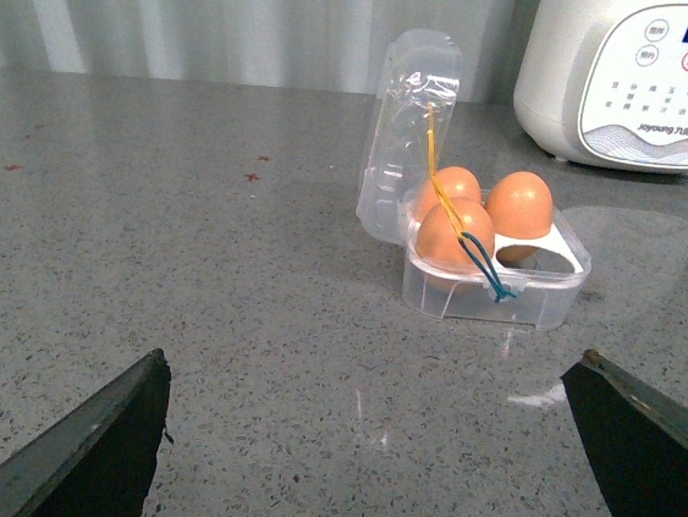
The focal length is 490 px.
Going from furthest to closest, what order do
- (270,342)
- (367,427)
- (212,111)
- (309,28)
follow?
(309,28), (212,111), (270,342), (367,427)

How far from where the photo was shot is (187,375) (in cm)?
22.3

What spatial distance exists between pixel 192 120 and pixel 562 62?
39.1 cm

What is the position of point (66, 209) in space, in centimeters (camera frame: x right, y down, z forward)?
(-20.5, -3.6, 35.1)

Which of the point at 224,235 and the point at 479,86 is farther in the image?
the point at 479,86

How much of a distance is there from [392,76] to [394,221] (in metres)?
0.078

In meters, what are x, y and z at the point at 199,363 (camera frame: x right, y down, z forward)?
(-0.069, 0.050, 0.230)

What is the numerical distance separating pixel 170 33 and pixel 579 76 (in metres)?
0.551

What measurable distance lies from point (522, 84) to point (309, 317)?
1.377 ft

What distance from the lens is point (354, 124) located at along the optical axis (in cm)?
59.0

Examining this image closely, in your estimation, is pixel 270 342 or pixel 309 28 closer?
pixel 270 342

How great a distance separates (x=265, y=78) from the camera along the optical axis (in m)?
0.724

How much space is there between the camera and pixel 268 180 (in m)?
0.423

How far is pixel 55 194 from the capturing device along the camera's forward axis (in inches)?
14.61

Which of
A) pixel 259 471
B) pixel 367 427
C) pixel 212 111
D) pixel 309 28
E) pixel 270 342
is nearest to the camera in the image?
pixel 259 471

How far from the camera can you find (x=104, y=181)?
0.397 meters

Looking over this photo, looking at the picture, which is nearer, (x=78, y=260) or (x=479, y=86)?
(x=78, y=260)

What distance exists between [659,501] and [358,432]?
0.137 metres

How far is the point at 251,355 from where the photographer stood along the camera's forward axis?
0.238 meters

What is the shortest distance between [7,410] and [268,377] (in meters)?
0.111

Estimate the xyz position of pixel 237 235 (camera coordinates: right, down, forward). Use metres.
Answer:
(-0.074, -0.016, 0.337)

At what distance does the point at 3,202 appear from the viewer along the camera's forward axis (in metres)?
0.354

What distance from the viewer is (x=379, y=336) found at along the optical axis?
0.257 metres
